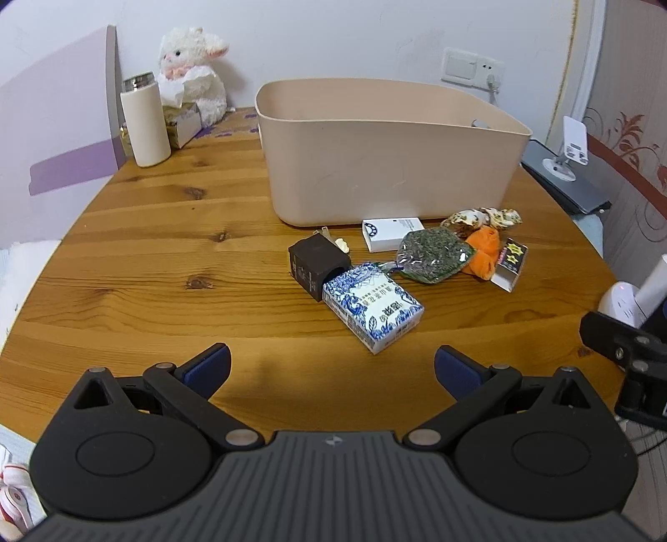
Calculate the distance from the dark brown box at pixel (316, 264) to the round wooden table at pixel (166, 249). Answer: About 16.7 cm.
The plush lamb at pixel (192, 75) or the dark brown box at pixel (316, 264): which one is nearer the camera? Answer: That's the dark brown box.
Determine the additional camera distance of the white box at pixel (392, 233) over the blue-and-white patterned box at pixel (372, 311). Answer: 7.5 cm, approximately.
What's the 3D distance the orange cloth at pixel (483, 252) to the tissue box at pixel (183, 121)? Answer: approx 51.1 cm
Which is further into the scene, the green herb packet at pixel (433, 254) or the tissue box at pixel (183, 121)? Answer: The tissue box, it's more distant.
Is the black star box at pixel (510, 264) less than 48 cm from the camera? True or false? Answer: true
Distance from camera to the orange cloth at pixel (483, 252): does it exceed 38 cm? True or false? Answer: false
